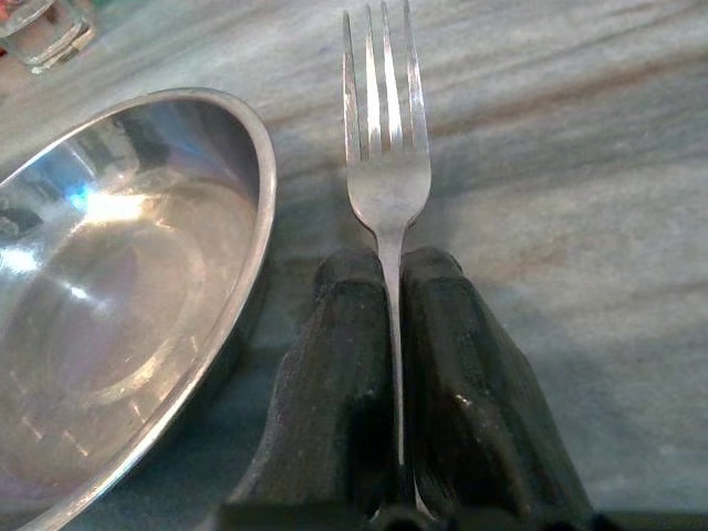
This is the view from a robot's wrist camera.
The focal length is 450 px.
Operator: Distance from camera: which is greater, the spot at pixel (x=61, y=361) or the fork at (x=384, y=166)?
Robot: The spot at pixel (x=61, y=361)
Operator: Distance from camera: which is greater, the spot at pixel (x=595, y=97) or the spot at pixel (x=240, y=77)?
Robot: The spot at pixel (x=240, y=77)
Operator: Distance from camera: which is greater, the spot at pixel (x=154, y=177) or the spot at pixel (x=129, y=54)?
Robot: The spot at pixel (x=129, y=54)
Operator: Judge whether the spot at pixel (x=563, y=126) lies more than 0.09 m away from the camera. Write 1 for yes and 0 for no.
Robot: 1
Operator: The spot at pixel (x=240, y=77) is how far from the fork at (x=384, y=166) (m)? A rough figure will do.
Robot: 0.12 m
